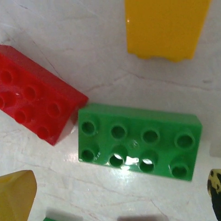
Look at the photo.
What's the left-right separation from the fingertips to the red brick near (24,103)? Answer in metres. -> Probably 0.056 metres left.
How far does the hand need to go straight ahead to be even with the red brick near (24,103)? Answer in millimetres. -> About 28 millimetres.
